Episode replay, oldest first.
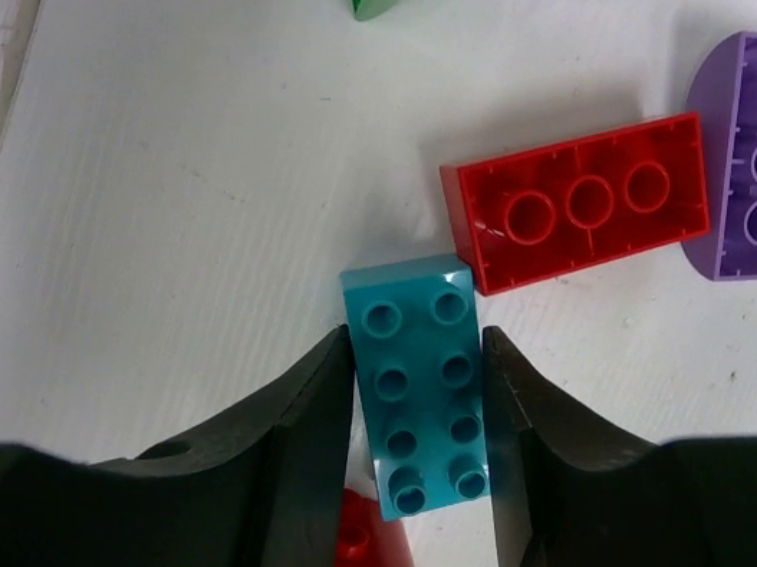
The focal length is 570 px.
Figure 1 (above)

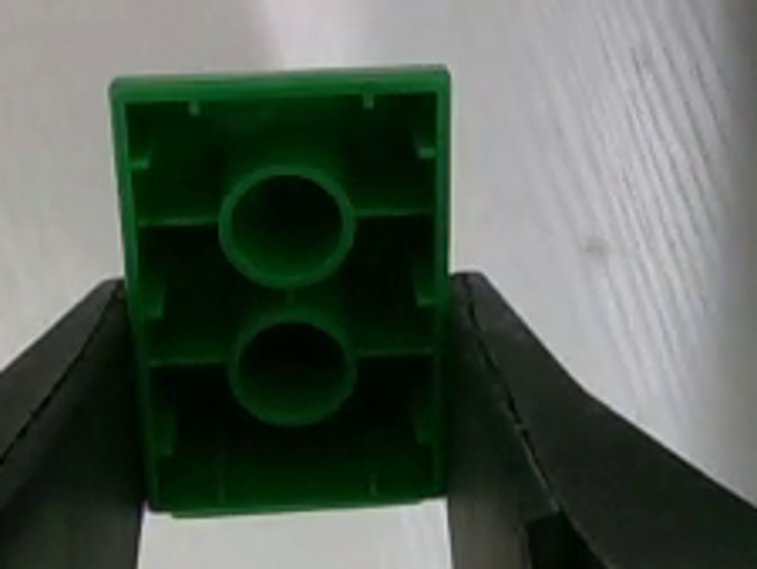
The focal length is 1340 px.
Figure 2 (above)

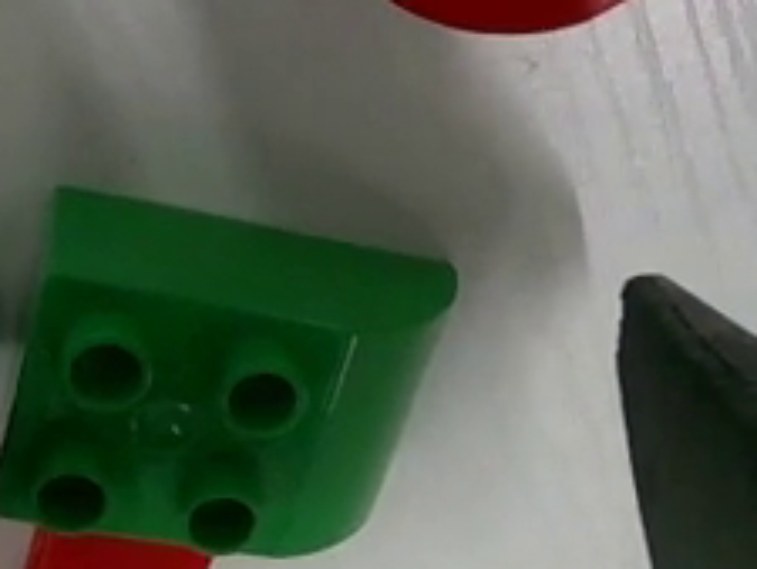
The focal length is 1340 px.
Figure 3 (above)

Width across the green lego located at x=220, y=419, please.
I'd estimate 0.042 m.
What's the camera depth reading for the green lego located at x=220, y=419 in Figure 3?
Close to 0.137 m.
